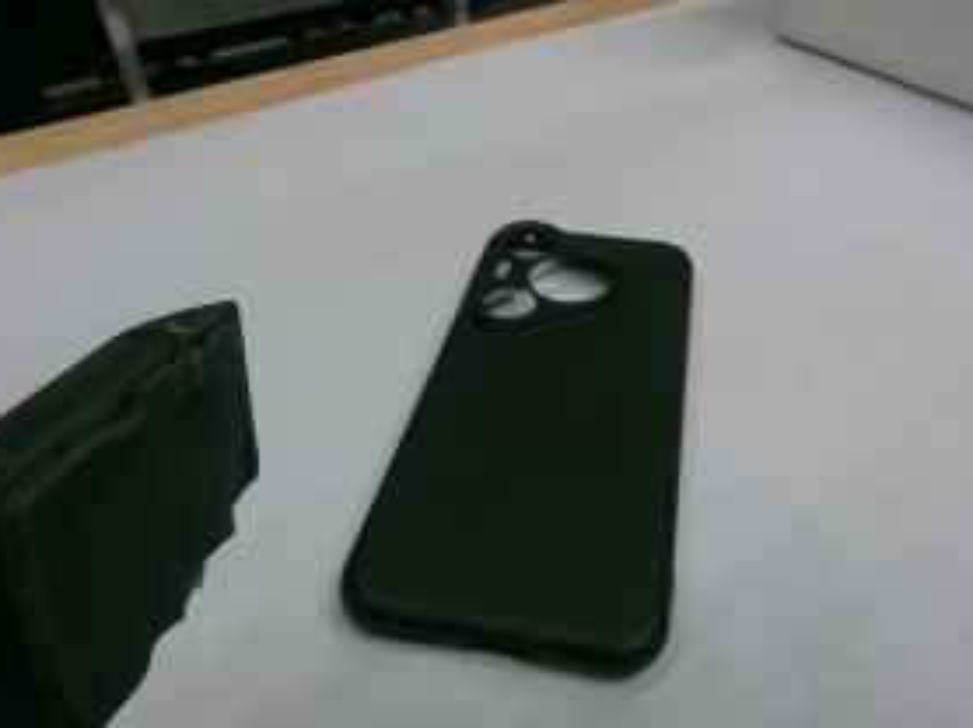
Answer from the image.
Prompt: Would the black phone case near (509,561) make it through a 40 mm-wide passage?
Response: No

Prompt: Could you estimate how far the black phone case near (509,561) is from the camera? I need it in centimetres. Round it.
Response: 18

